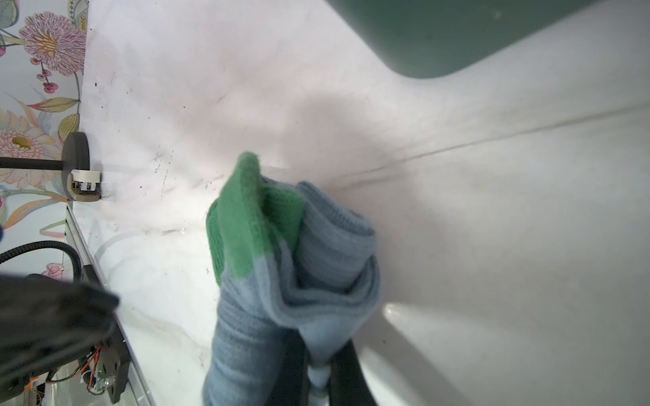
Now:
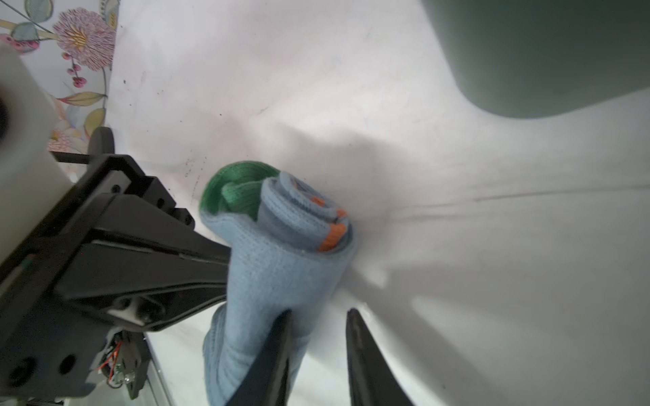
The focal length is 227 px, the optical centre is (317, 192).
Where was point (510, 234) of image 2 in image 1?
[431, 189]
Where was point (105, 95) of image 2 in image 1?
[78, 101]
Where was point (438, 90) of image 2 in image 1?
[367, 61]
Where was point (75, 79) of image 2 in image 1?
[46, 85]
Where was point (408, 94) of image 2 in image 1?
[343, 68]
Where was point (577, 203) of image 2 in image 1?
[480, 153]
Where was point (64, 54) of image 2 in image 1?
[33, 59]
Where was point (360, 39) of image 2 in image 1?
[301, 21]
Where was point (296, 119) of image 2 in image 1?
[250, 103]
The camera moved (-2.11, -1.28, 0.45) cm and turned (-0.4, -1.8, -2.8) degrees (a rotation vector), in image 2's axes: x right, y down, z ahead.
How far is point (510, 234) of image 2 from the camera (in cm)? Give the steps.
In image 1: (431, 189)
Lens distortion: small
With the camera's turn undone = (431, 189) rotated by (0.4, 1.8, 2.8) degrees = (440, 193)
Parallax in x = 440 − 510 = -70 px
Pixels from centre = 440 − 317 = 123 px
Depth = (focal length × move right − pixels from centre × move ahead) ÷ parallax = (227 × (-2.11) − 123 × 0.45) ÷ (-70) = (-478.97 − 55.35) ÷ (-70) = -534.32 ÷ (-70) = 7.6 cm
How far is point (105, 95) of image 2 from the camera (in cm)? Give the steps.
In image 1: (78, 101)
Lens distortion: small
With the camera's turn undone = (78, 101) rotated by (0.4, 1.8, 2.8) degrees = (96, 91)
Parallax in x = 96 − 105 = -9 px, too small to triangulate
Depth by eye ≈ 46.4 cm
